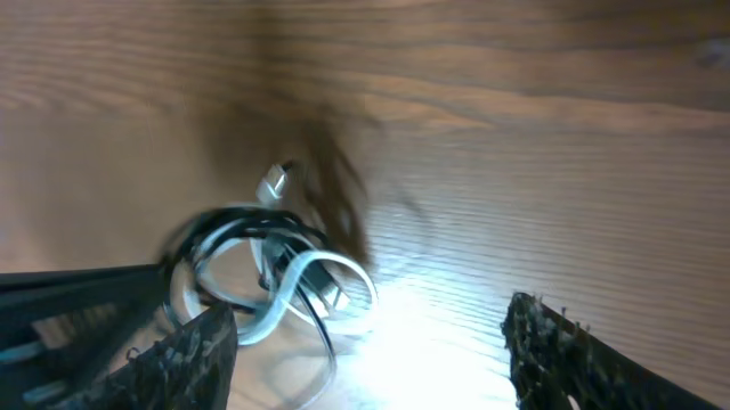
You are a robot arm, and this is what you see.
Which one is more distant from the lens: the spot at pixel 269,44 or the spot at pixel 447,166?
The spot at pixel 269,44.
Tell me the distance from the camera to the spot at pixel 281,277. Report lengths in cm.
~23.9 cm.
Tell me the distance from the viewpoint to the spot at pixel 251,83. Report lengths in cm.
~29.8 cm.
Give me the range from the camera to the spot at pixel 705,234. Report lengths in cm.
~19.9 cm.
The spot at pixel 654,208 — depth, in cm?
~20.7 cm.
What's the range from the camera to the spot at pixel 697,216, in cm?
~20.0 cm.
